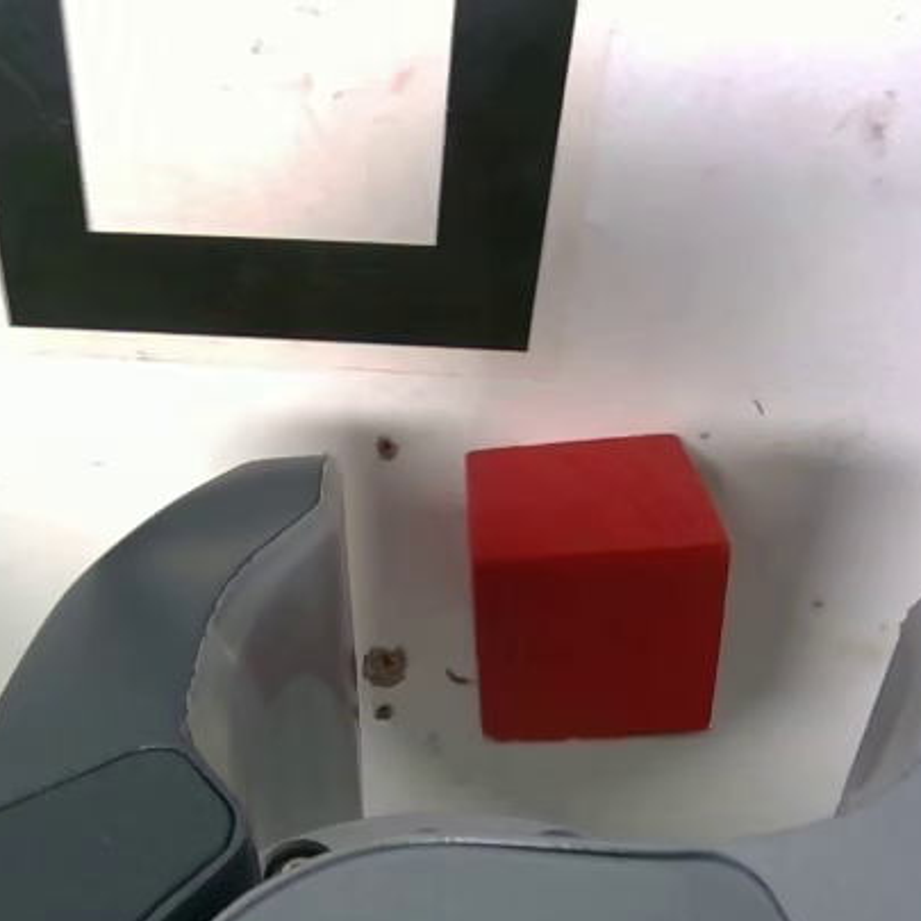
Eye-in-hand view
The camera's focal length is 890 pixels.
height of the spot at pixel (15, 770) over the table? Its height is 107mm.
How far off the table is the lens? The camera is at 157mm.
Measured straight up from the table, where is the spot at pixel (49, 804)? Its height is 110mm.
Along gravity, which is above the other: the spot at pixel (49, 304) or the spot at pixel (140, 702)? It's the spot at pixel (140, 702).
